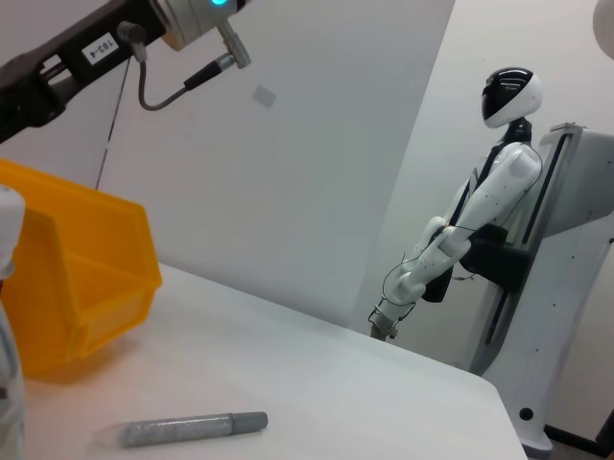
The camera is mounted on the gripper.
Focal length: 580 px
<question>Is the spot at (559,79) more remote from the camera than the spot at (181,262)? Answer in JSON.</question>
<answer>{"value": true}</answer>
<question>How far is the spot at (123,392) from where the picture was taken, in m? Answer in JSON.</question>
<answer>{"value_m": 0.44}</answer>
<question>Estimate the camera's range to the spot at (234,103). Give it in m. Answer in JSON.</question>
<answer>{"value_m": 0.79}</answer>
<question>Report the point-to-point distance between the spot at (181,262) and the spot at (234,103). Give it in m. Answer in JSON.</question>
<answer>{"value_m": 0.23}</answer>
<question>what depth is the spot at (569,376) at
Give it in m. Answer in JSON.</question>
<answer>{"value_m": 2.60}</answer>
<question>Which sits further from the lens, the spot at (524,147) or the spot at (594,349)? Answer in JSON.</question>
<answer>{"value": "spot at (594,349)"}</answer>
